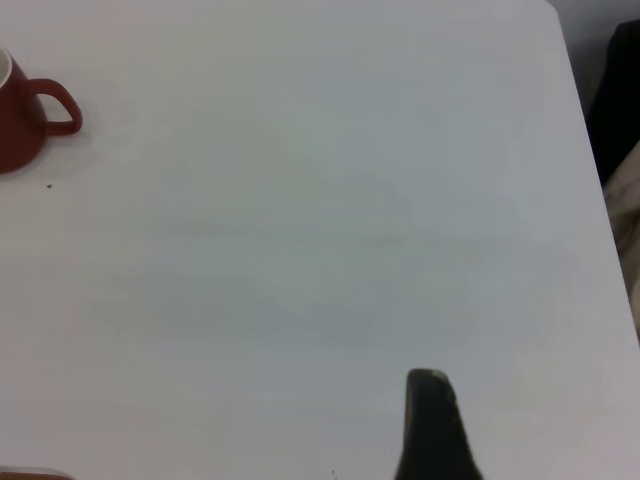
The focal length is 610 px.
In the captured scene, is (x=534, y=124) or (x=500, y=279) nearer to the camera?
(x=500, y=279)

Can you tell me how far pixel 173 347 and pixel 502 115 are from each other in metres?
0.372

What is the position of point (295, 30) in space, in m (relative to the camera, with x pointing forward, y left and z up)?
(0.625, 0.019, 0.220)

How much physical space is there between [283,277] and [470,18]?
370mm

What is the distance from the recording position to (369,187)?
532 millimetres

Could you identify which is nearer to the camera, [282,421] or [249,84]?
[282,421]

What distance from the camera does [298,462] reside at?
0.411 metres

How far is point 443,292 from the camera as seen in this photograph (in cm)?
48.4

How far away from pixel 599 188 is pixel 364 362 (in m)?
0.274

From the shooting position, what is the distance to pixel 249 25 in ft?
2.047

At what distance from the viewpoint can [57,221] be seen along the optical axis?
494mm

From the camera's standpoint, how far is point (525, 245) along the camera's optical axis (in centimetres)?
51.2

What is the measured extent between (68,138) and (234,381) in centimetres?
26.7

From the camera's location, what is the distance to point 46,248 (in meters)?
0.481

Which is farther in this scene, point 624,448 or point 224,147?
point 224,147

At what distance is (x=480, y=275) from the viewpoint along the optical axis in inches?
19.45

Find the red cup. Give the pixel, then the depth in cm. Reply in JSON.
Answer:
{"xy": [20, 115], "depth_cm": 47.7}

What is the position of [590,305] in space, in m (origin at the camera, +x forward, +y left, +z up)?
(0.487, -0.219, -0.048)
